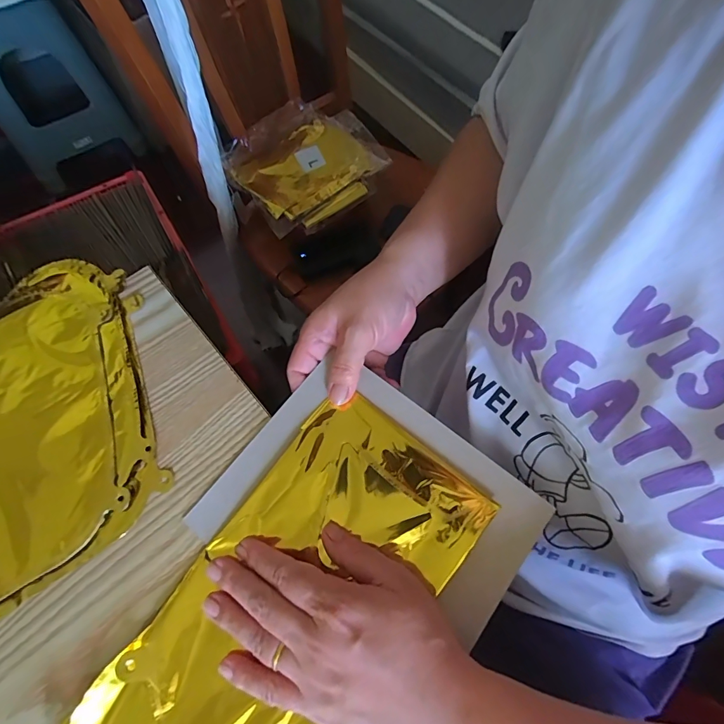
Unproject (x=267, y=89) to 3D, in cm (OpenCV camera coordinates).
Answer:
(-19.7, -56.6, 84.7)

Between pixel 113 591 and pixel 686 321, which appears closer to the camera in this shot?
pixel 686 321

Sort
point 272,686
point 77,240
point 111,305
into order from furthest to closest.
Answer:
point 77,240, point 111,305, point 272,686

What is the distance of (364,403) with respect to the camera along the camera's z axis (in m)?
0.307

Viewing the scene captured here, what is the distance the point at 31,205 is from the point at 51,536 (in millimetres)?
1765

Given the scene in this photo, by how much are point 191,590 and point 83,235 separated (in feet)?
2.365

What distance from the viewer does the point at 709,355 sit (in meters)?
0.168

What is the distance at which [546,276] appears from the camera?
21.2cm

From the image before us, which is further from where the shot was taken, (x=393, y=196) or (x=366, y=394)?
(x=393, y=196)

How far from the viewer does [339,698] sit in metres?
0.210

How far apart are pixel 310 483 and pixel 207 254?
5.092 feet

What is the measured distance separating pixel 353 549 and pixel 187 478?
0.129m

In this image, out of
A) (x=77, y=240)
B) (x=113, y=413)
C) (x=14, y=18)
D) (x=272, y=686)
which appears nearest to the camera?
(x=272, y=686)

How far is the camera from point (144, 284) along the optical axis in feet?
1.162

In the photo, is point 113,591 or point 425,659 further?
point 113,591

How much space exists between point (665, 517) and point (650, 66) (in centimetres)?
19.1

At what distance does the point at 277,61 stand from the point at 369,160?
0.295 metres

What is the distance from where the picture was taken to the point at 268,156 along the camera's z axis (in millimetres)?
763

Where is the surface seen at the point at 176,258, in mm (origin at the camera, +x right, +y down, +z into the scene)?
(-312, -175, 688)

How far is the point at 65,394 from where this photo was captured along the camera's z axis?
0.310m

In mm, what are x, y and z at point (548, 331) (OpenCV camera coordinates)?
(98, -16, 214)

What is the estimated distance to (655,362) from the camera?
18.1 cm

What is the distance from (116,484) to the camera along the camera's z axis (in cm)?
28.8
